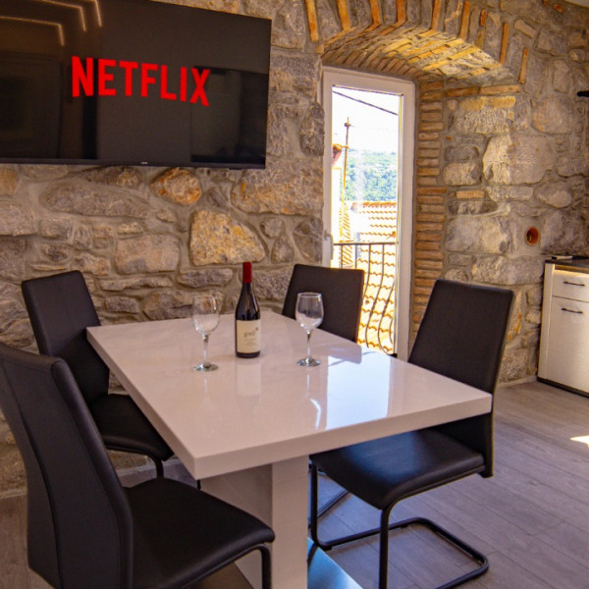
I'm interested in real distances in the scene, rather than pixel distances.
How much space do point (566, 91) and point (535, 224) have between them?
89 cm

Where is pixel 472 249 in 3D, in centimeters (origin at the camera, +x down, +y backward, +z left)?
(-29, -395, -117)

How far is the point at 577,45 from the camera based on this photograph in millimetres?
3945

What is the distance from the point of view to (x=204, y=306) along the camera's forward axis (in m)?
1.69

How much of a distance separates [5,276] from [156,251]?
0.63m

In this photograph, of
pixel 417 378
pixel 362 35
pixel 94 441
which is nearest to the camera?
pixel 94 441

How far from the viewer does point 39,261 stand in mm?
2488

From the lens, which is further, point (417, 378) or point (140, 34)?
point (140, 34)

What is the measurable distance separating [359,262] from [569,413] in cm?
167

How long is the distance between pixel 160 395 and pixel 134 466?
4.80ft

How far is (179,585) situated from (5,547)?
127cm

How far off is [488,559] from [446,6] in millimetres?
2703

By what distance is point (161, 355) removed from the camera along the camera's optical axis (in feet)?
6.00

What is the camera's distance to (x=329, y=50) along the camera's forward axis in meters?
3.31

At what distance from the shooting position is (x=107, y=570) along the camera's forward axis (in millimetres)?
1135

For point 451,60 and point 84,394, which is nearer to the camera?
point 84,394

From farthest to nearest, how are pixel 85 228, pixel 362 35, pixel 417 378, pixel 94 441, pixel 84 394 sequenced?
pixel 362 35 > pixel 85 228 > pixel 84 394 > pixel 417 378 > pixel 94 441

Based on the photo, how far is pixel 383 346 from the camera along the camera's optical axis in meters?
4.34

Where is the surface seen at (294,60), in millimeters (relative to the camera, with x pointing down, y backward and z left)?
(-1136, -2914, 2)

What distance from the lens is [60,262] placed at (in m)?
2.52

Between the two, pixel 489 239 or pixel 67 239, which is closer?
pixel 67 239

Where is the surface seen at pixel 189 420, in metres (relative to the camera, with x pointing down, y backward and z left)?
(0.27, -1.30, 0.23)

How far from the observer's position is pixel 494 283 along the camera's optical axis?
3.89 metres
